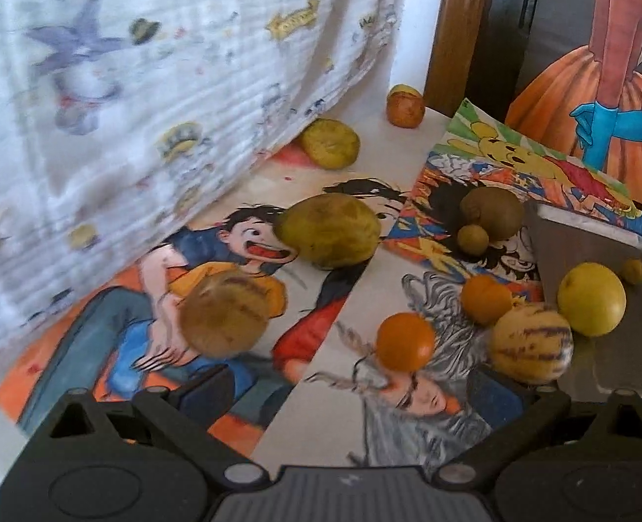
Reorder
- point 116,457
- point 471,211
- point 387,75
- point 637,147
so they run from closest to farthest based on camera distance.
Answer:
1. point 116,457
2. point 471,211
3. point 387,75
4. point 637,147

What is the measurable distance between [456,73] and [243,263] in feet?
1.825

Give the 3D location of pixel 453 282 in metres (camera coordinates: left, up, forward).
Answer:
(-0.099, -0.016, 0.260)

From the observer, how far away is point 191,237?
268mm

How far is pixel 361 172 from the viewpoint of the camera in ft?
1.326

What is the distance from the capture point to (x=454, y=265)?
28.0 centimetres

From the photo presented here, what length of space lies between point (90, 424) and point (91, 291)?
0.487 ft

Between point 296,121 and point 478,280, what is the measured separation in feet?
0.761

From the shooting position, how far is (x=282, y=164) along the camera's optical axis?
1.232 ft

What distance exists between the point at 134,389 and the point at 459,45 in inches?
26.87

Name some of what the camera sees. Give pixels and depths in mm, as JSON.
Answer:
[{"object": "cartoon posters", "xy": [427, 425], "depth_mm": 170}, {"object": "printed cloth", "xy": [127, 84], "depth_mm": 150}]

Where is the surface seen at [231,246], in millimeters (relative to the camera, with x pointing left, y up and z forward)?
(68, 11, 272)

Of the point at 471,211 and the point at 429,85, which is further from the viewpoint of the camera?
the point at 429,85

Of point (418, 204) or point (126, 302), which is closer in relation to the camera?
point (126, 302)

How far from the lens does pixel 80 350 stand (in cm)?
17.7

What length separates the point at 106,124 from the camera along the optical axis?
149 mm

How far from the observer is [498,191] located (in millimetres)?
306

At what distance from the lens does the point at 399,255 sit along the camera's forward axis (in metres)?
0.275
